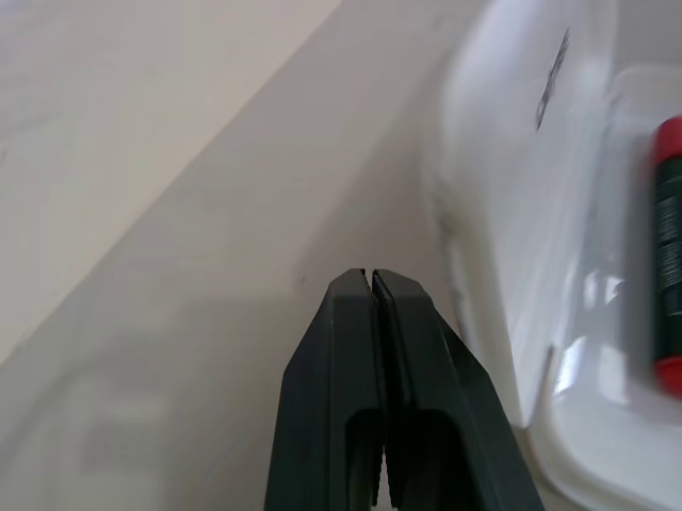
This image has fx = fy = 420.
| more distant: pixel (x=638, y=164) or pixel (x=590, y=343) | pixel (x=638, y=164) |
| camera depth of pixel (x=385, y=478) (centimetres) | 9.4 |
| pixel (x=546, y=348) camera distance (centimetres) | 11.5 |
